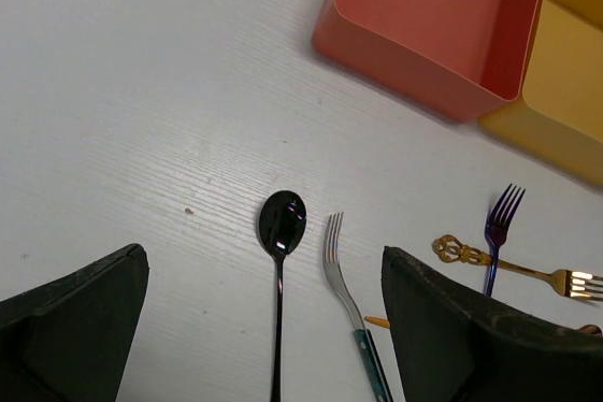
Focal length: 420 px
Which side of the fingers is the purple fork at (502, 214) on, and how far over? -> Right 0.224 metres.
What's the depth of the gold fork at (573, 284) in this frame? -> ~0.417 metres.
I need the approach-axis distance from the fingertips to the purple fork at (502, 214). -> ~0.174 metres.
Give me the side offset to the gold fork at (573, 284), measured from the fingertips. -> Right 0.300 metres.
